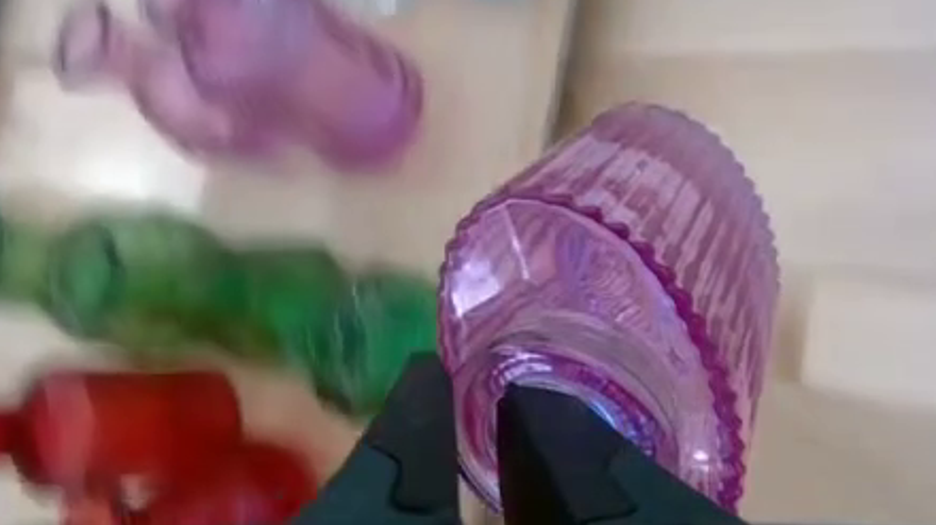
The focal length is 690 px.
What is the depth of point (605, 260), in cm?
10.5
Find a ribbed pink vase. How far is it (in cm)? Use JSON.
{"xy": [611, 290], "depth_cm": 10.4}
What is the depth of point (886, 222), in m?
0.270
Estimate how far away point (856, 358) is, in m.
0.269
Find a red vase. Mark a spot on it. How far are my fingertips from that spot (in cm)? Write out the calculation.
Where the fingertips would meet: at (482, 386), depth ≈ 10.9 cm
Red vase: at (109, 432), depth ≈ 29.2 cm
Ahead = object depth − fingertip depth = 29.2 − 10.9 = 18.3 cm
Right of the fingertips ≈ -14.0 cm
Down from the fingertips ≈ 5.1 cm
Straight-line distance = √(ahead² + right² + down²) = √(18.3² + (-14.0)² + 5.1²) = 23.6 cm
